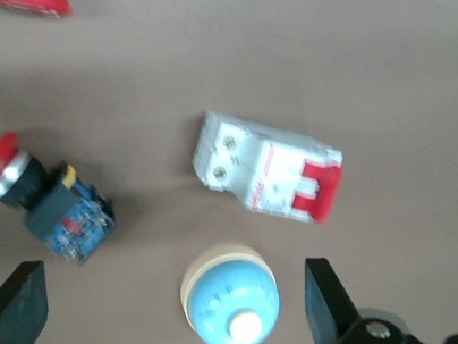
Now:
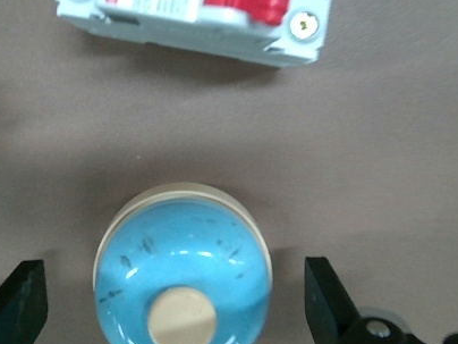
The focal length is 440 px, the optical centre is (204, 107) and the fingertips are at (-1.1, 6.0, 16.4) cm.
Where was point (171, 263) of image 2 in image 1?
[240, 298]
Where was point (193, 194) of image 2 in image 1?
[244, 256]
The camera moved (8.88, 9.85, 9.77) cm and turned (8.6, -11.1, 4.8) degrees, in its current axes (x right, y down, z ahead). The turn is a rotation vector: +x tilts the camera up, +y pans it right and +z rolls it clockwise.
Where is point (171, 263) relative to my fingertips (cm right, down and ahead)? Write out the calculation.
Match in image 1: (240, 298)
Lens distortion: small
Corrected for the turn = (240, 298) rotated by (-8.6, 11.1, -4.8) degrees = (357, 385)
Shift in x = 357 - 171 = 186 px
Pixels from centre = 357 - 204 = 153 px
Depth = (focal length * move right - pixels from centre * move ahead) / shift = (440 * 8.88 - 153 * 9.77) / 186 = (3907.2 - 1494.81) / 186 = 2412.39 / 186 = 13.0 cm
Right of the camera = (x - centre x) * depth / focal length = (171 - 204) * 13.0 / 440 = -1.0 cm
Down from the camera = (y - centre y) * depth / focal length = (263 - 107) * 13.0 / 440 = 4.6 cm
Offset = (right, down, depth) - fingertips = (-1.0, 4.6, 13.0) - (-1.1, 6.0, 16.4) = (0.1, -1.4, -3.4) cm
Between the fingers? maybe
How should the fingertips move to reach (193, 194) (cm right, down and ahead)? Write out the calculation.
Match in image 1: (244, 256)
Lens distortion: small
Corrected for the turn = (244, 256) rotated by (-8.6, 11.1, -4.8) degrees = (355, 334)
Shift in x = 355 - 193 = 162 px
Pixels from centre = 355 - 204 = 151 px
Depth = (focal length * move right - pixels from centre * move ahead) / shift = (440 * 8.88 - 151 * 9.77) / 162 = (3907.2 - 1475.27) / 162 = 2431.93 / 162 = 15.0 cm
Right of the camera = (x - centre x) * depth / focal length = (193 - 204) * 15.0 / 440 = -0.4 cm
Down from the camera = (y - centre y) * depth / focal length = (194 - 107) * 15.0 / 440 = 3.0 cm
Offset = (right, down, depth) - fingertips = (-0.4, 3.0, 15.0) - (-1.1, 6.0, 16.4) = (0.7, -3.0, -1.4) cm
Between the fingers? no
